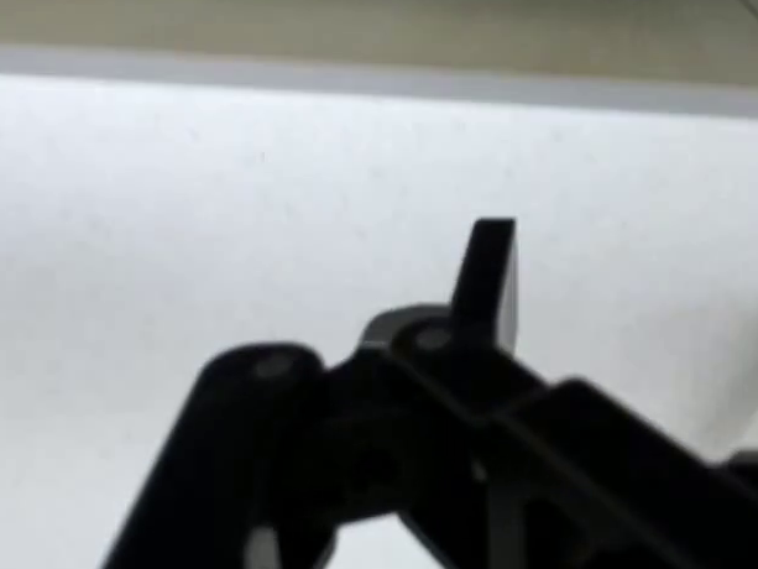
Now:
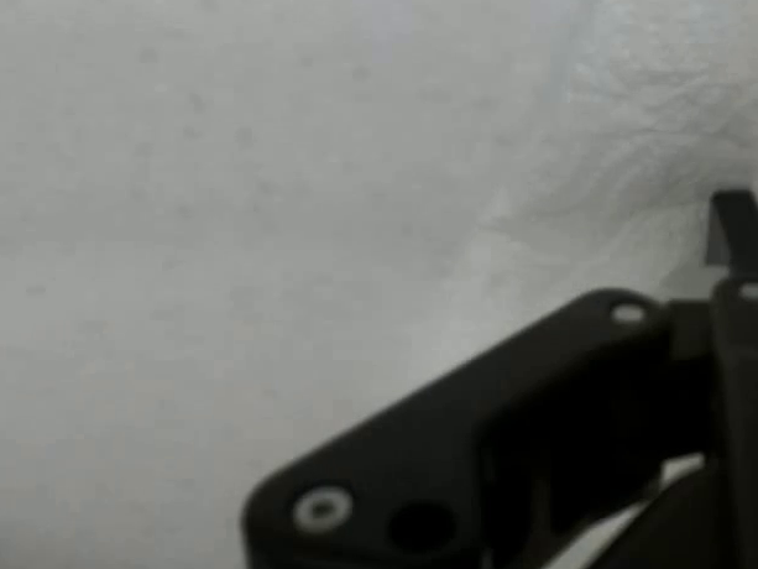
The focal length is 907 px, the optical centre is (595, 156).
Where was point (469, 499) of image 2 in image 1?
on the gripper
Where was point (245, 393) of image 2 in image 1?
out of view
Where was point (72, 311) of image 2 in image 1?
out of view
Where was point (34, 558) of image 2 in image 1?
out of view
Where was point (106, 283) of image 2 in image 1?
out of view
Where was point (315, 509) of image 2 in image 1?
on the gripper
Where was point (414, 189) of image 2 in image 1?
out of view
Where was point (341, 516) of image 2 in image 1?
on the gripper
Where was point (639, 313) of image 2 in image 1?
on the gripper
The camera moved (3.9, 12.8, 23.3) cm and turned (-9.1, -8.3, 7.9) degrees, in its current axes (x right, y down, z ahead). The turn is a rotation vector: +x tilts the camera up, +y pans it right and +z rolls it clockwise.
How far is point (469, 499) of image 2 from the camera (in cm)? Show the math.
Match in image 1: it moves with the camera, so can't triangulate
Estimated depth ~ 8.9 cm
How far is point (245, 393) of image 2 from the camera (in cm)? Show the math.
Match in image 1: out of view, so can't triangulate
Estimated depth ~ 22.3 cm
